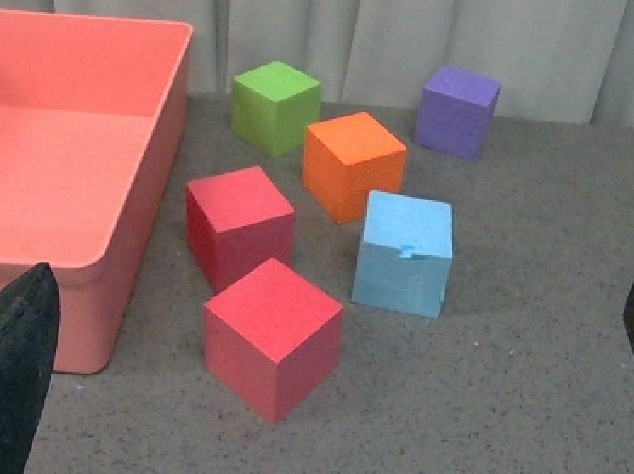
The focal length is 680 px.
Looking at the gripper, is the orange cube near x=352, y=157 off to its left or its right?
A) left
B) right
B
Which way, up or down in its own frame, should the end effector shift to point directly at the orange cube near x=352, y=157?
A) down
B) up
A
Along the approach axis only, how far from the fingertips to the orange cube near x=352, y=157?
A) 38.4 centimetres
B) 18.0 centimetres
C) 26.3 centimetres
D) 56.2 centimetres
A
